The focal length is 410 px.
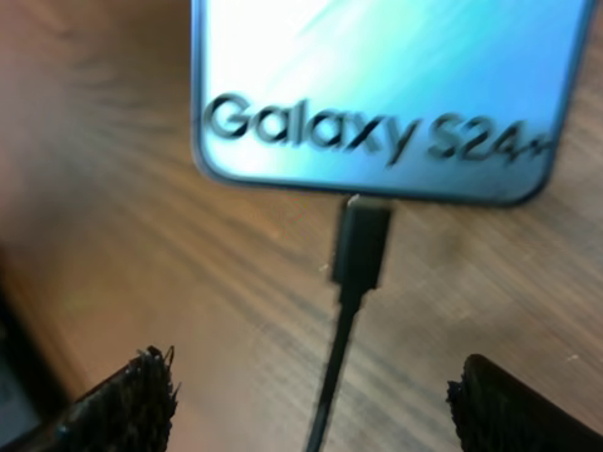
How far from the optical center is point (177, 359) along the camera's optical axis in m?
0.249

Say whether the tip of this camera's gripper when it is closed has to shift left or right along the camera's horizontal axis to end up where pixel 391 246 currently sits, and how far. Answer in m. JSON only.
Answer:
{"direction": "right", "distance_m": 0.038}

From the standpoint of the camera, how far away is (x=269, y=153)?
0.088 m

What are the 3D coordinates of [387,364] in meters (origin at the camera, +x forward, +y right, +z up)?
(0.191, 0.041, -0.066)

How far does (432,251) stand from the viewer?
182 mm

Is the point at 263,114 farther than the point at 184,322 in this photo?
No

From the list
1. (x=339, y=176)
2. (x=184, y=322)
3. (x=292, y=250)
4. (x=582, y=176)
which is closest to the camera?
(x=339, y=176)

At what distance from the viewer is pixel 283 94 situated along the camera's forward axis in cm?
8.4

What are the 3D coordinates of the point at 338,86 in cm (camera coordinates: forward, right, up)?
(8.3, 0.8, 2.9)

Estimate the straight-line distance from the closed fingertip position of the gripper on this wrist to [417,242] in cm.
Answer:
10.6

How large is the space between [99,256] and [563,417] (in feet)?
0.922

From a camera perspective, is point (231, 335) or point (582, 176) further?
point (231, 335)

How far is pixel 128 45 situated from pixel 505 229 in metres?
0.255

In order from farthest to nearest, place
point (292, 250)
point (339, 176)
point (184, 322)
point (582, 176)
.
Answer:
point (184, 322), point (292, 250), point (582, 176), point (339, 176)

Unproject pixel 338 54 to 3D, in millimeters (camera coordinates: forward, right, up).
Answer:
(82, 8, 35)

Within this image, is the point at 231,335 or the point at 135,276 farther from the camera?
the point at 135,276

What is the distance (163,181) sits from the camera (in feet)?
0.838

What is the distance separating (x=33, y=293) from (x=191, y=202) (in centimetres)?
16.4

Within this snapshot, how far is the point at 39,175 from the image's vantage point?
0.312 meters

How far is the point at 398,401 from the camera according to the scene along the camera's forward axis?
0.188 metres

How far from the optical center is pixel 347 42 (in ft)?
0.266

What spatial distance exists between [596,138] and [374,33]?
0.414ft

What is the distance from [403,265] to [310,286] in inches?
1.95

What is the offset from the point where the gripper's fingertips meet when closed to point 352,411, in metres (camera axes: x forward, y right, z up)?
(0.103, 0.020, -0.056)

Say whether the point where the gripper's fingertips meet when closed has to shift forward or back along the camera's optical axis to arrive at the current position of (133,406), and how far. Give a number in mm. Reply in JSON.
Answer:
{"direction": "back", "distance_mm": 21}

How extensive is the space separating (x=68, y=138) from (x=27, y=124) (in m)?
0.052

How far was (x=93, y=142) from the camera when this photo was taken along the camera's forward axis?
0.285m
